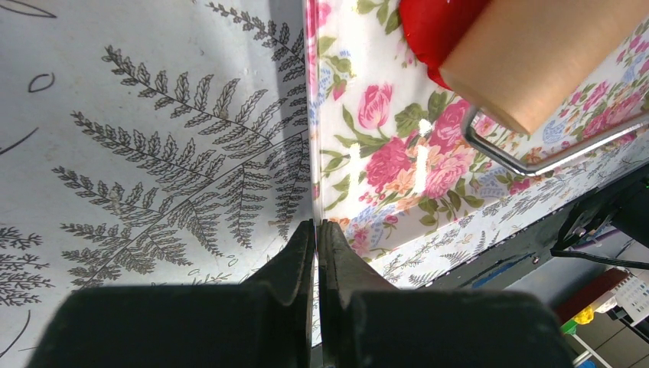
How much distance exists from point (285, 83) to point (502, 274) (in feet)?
1.14

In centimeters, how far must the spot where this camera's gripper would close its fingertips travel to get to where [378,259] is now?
7.7

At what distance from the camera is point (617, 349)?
9.414 feet

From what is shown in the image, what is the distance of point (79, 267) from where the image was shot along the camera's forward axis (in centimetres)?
11.3

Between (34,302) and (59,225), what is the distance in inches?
1.40

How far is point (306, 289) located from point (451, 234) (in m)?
0.19

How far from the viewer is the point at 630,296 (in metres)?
0.77

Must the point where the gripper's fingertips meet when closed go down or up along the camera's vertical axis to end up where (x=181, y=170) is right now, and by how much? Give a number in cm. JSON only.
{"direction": "up", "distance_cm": 2.4}

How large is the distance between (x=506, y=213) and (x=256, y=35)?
0.25 meters

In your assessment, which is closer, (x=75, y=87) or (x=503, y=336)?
(x=503, y=336)

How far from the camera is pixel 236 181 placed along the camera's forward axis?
0.12 metres

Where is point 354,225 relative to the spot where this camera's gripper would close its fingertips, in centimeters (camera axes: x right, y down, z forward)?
(1.7, 0.1, 2.6)

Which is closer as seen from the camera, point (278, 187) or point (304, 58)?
point (304, 58)

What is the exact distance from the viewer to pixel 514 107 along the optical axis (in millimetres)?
108

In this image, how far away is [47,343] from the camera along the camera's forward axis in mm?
30

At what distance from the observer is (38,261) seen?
10.5cm

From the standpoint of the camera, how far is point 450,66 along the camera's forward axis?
0.380 ft

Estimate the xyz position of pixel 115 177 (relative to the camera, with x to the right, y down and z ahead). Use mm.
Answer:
(-65, -3, 101)

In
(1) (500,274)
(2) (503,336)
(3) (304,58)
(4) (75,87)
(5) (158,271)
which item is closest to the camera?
(2) (503,336)

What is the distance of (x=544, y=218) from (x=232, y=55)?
13.37 inches

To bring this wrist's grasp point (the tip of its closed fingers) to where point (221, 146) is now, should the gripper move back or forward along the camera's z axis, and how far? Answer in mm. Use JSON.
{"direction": "back", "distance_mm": 38}

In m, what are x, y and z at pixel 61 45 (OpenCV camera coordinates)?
(-0.062, -0.033, 0.077)

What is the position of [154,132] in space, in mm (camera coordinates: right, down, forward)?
(-52, -17, 98)

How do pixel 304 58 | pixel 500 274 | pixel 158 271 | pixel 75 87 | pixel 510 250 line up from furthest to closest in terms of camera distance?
pixel 500 274 → pixel 510 250 → pixel 158 271 → pixel 304 58 → pixel 75 87

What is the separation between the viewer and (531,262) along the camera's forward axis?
0.38 meters

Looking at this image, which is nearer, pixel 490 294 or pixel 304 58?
pixel 490 294

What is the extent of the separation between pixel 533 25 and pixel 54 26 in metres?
0.13
